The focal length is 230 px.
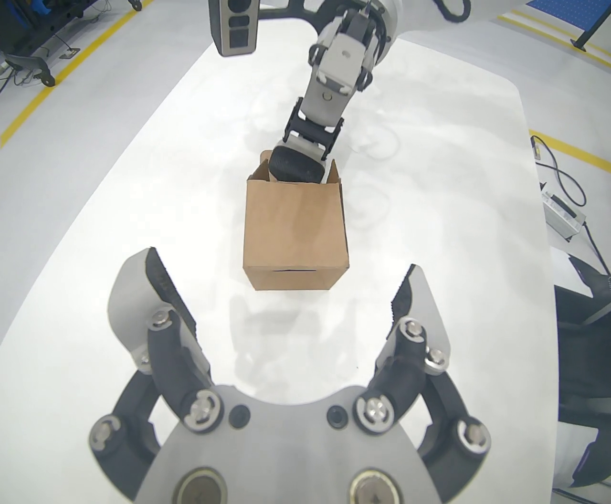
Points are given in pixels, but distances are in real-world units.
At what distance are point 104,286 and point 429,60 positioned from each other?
65.2 centimetres

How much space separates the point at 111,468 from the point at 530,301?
0.395 metres

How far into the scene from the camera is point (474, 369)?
0.226 metres

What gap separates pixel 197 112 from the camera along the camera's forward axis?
0.330 m

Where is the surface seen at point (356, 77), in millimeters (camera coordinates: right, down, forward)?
(44, -122, 151)

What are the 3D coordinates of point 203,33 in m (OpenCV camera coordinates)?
(-0.604, -1.509, 1.449)

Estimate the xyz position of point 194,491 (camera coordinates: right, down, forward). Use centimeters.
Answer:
(-2.0, 4.7, 4.2)

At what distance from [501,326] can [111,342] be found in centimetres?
41.0

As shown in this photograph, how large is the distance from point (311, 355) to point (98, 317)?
215 mm

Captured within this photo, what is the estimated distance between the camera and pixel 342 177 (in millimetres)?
303

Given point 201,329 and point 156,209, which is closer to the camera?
point 201,329

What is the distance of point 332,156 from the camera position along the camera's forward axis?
1.032ft

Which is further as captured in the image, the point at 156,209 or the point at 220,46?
the point at 156,209

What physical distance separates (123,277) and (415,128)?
420 mm

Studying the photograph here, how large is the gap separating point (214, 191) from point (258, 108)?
0.160 meters

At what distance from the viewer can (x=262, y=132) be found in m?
0.323

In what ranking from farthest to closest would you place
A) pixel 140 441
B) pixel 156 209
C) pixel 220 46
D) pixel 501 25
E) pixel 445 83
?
pixel 501 25
pixel 445 83
pixel 156 209
pixel 220 46
pixel 140 441

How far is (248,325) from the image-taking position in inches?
8.87

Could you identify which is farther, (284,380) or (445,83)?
(445,83)

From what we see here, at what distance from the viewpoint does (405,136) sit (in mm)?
338

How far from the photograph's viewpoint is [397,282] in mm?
256

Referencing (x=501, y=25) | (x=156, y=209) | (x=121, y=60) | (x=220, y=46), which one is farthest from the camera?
(x=501, y=25)

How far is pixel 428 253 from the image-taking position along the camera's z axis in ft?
0.891
